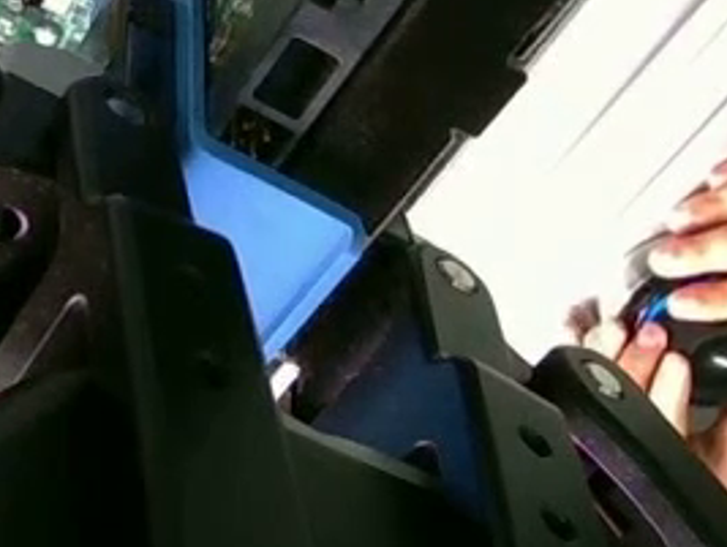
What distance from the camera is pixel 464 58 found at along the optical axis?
12.5 centimetres

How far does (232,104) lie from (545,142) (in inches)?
13.95

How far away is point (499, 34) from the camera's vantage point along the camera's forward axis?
0.124 metres

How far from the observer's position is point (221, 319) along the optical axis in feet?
0.293

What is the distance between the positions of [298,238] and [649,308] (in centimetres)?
39.1

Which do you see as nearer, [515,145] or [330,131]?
[330,131]

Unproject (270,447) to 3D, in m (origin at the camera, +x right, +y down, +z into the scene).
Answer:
(-0.007, 0.013, 0.081)

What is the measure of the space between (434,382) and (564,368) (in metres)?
0.021

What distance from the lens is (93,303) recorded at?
0.090 metres

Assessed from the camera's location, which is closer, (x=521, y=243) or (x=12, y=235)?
(x=12, y=235)

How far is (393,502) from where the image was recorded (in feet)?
0.311

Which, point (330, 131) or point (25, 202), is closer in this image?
point (25, 202)

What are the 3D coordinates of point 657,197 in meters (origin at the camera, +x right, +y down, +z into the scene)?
(0.125, -0.034, 0.498)

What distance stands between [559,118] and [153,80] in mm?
351

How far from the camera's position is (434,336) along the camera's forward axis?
11.9 cm

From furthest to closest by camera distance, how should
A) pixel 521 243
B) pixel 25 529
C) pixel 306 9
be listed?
pixel 521 243
pixel 306 9
pixel 25 529

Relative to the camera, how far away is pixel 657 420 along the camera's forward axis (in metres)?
0.127

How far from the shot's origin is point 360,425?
0.400 feet

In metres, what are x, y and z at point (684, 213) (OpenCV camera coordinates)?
(0.135, -0.027, 0.494)

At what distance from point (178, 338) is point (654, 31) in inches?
15.75

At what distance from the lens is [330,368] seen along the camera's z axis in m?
0.133

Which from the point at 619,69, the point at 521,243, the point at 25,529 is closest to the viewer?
the point at 25,529

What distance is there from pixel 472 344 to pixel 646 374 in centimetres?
39.3
